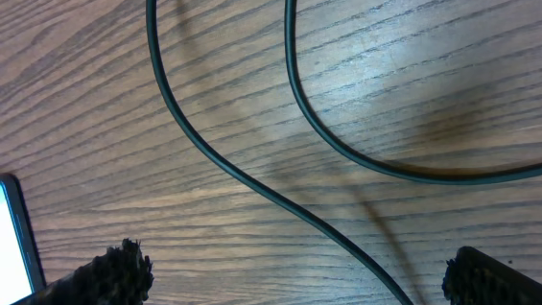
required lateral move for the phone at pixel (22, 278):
left
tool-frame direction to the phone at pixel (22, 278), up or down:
down
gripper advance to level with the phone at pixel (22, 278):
10 cm
